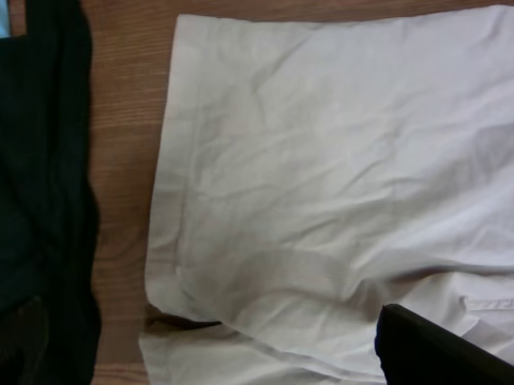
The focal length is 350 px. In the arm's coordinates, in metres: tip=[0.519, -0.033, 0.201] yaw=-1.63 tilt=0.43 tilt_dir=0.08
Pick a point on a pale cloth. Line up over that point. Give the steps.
Pale cloth: pixel (354, 188)
Going straight down, the gripper lands at: (228, 225)
Offset right in the picture ≈ 0.105 m
Offset up in the picture ≈ 0.033 m
Picture right, in the arm's axes = (cos(yaw), sin(yaw)) = (cos(-1.63), sin(-1.63)) = (-0.059, -0.998)
Picture up, in the arm's axes = (-sin(yaw), cos(yaw)) = (0.998, -0.059)
Move = offset right × picture right + offset up × picture up = 0.105 × (-0.059, -0.998) + 0.033 × (0.998, -0.059) = (0.027, -0.107) m
Target = tip + move = (0.519, -0.033) + (0.027, -0.107) = (0.546, -0.140) m
Distance to move = √(0.027² + (-0.107)²) = 0.110 m
Already lined up (within 0.02 m)? 0.110 ≥ 0.02, so no
